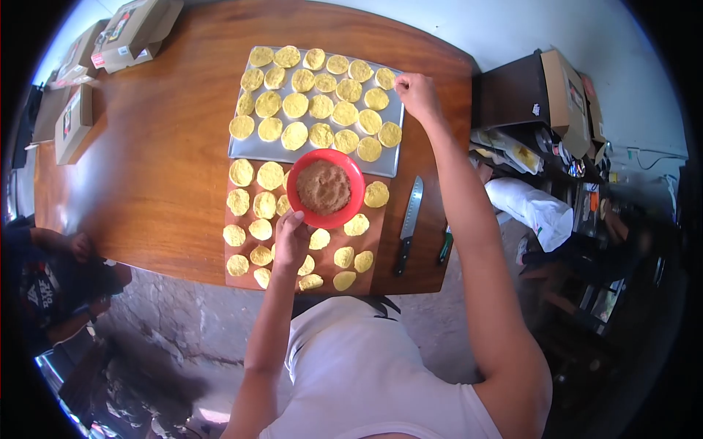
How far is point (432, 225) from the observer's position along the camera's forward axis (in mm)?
674

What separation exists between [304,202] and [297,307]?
0.293 meters

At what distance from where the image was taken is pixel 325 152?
40.2cm

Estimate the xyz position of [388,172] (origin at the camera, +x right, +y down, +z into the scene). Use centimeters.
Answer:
(10.3, -12.5, 60.8)

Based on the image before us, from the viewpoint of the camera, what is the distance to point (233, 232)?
19.98 inches

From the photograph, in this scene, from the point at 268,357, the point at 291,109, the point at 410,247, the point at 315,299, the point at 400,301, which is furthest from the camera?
the point at 400,301

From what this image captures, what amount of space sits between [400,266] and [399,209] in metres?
0.177

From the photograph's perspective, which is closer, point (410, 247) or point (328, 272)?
point (328, 272)

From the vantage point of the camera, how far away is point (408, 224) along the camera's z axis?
0.656 metres

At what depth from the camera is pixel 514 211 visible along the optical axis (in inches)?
52.34

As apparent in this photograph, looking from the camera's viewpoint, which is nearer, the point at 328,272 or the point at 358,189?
the point at 358,189

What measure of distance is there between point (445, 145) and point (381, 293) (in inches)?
20.16

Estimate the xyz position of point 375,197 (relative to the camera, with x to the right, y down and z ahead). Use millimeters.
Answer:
(64, -53, 580)

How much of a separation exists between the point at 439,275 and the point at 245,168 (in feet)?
2.272

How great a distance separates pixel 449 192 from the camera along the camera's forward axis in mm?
363

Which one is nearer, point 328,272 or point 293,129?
point 293,129

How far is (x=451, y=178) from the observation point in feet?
1.169

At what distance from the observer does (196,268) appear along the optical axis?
1.768ft

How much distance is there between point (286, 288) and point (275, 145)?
0.352 metres

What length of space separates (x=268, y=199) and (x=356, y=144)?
0.860 ft

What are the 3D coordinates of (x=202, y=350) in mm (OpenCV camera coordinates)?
(-1268, 1130, 1359)

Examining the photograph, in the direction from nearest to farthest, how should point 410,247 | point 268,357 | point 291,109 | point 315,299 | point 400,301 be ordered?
1. point 268,357
2. point 291,109
3. point 315,299
4. point 410,247
5. point 400,301

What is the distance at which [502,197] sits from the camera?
4.779ft
